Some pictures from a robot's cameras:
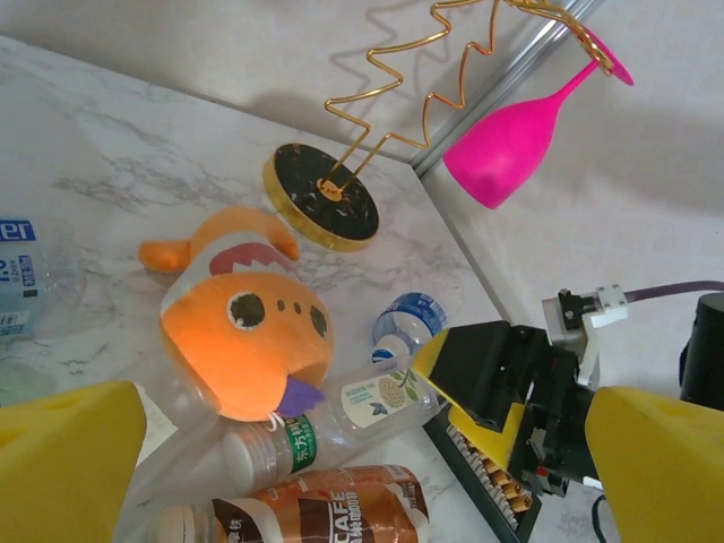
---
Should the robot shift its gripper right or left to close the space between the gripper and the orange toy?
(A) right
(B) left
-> B
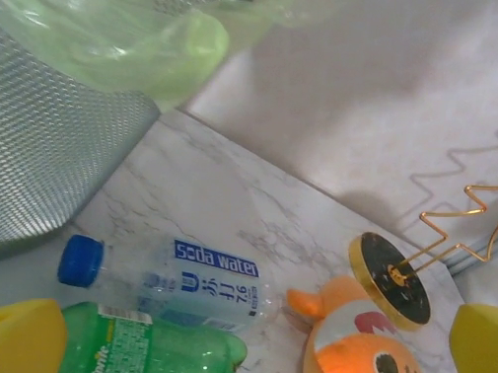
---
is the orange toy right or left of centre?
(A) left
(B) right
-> B
